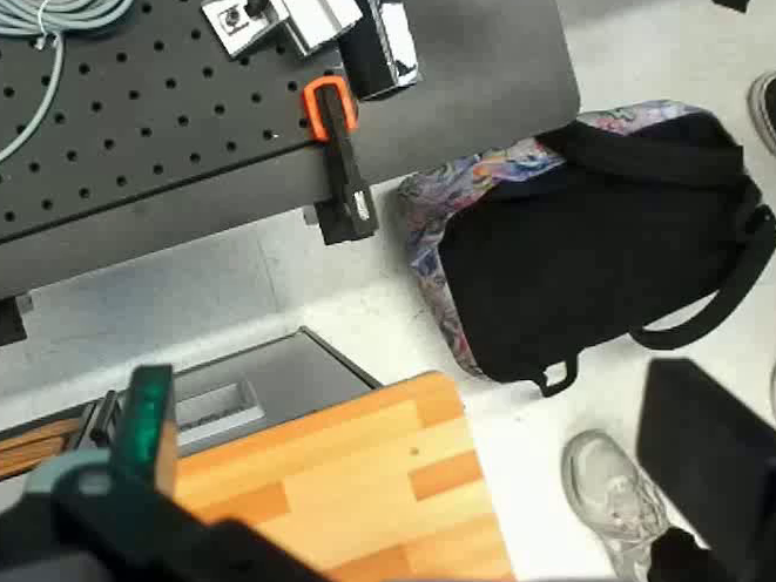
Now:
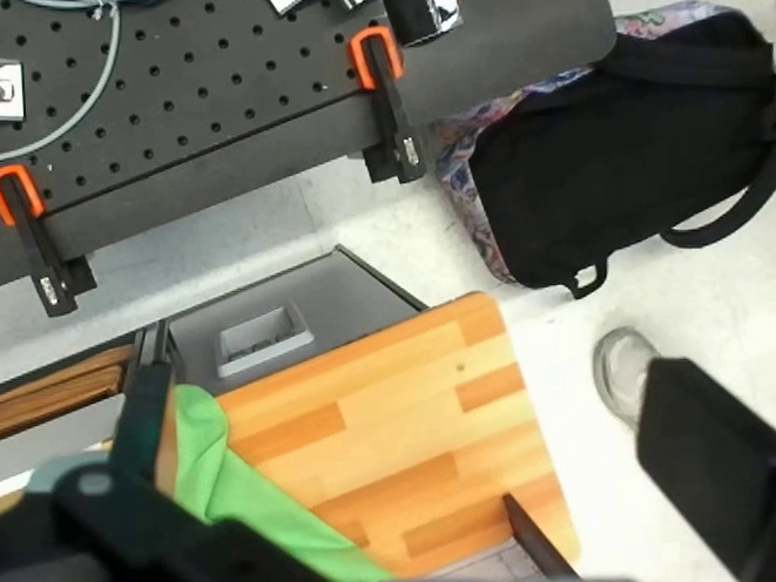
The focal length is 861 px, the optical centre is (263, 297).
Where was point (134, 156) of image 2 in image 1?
[69, 194]
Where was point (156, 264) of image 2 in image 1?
[114, 335]
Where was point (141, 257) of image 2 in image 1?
[97, 327]
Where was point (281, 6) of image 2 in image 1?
[233, 48]
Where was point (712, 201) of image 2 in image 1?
[683, 301]
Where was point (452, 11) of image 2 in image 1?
[411, 66]
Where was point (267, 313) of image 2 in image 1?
[220, 388]
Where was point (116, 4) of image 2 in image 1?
[60, 34]
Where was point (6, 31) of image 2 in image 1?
out of view
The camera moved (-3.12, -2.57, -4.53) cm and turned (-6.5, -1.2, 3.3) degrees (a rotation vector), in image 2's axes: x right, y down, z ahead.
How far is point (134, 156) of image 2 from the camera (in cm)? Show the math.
In image 1: (69, 194)
Lens distortion: small
With the camera's turn undone = (69, 194) rotated by (6.5, 1.2, -3.3) degrees = (76, 105)
Disparity in x = 76 - 134 = -58 px
Pixels from centre = 76 - 263 = -187 px
Depth = (focal length * move right - pixels from centre * move ahead) / disparity = (861 * (-3.12) - (-187) * (-4.53)) / (-58) = (-2686.32 - 847.11) / (-58) = -3533.43 / (-58) = 60.9 cm
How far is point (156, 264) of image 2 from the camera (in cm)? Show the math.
In image 1: (114, 335)
Lens distortion: small
With the camera's turn undone = (114, 335) rotated by (6.5, 1.2, -3.3) degrees = (132, 245)
Disparity in x = 132 - 156 = -24 px
Pixels from centre = 132 - 263 = -131 px
Depth = (focal length * move right - pixels from centre * move ahead) / disparity = (861 * (-3.12) - (-131) * (-4.53)) / (-24) = (-2686.32 - 593.43) / (-24) = -3279.75 / (-24) = 136.7 cm
